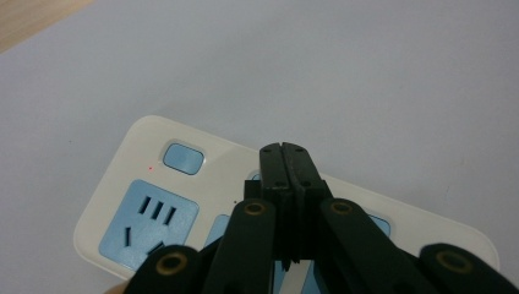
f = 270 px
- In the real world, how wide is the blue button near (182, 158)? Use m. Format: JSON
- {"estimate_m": 0.012}
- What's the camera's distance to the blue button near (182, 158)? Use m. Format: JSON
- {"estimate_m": 0.122}
